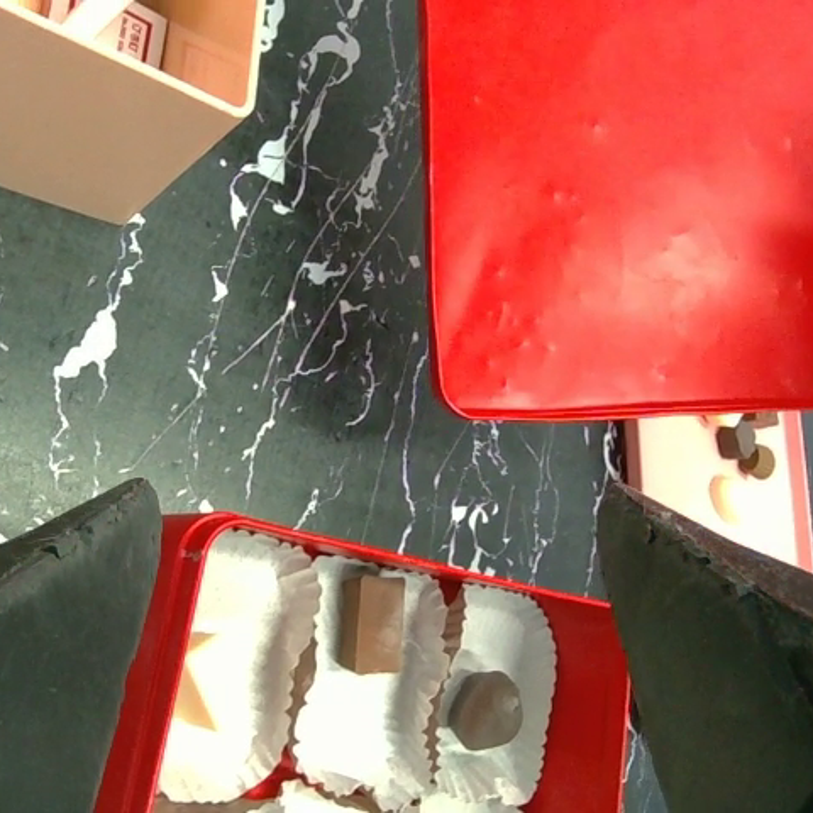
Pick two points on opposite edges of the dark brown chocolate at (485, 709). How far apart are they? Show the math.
True size ≈ 3.1 cm
Edges: (485, 673), (485, 749)
Size in pixels = 749 - 673 = 76 px
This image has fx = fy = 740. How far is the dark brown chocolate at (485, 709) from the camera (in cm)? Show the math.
Depth = focal length · true size / size in pixels = 740 · 3.1 / 76 = 30.2 cm
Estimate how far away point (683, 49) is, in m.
0.277
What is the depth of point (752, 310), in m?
0.279
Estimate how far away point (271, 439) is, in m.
0.281
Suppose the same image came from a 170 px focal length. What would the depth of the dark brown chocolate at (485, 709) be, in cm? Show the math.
Depth = focal length · true size / size in pixels = 170 · 3.1 / 76 = 6.9 cm
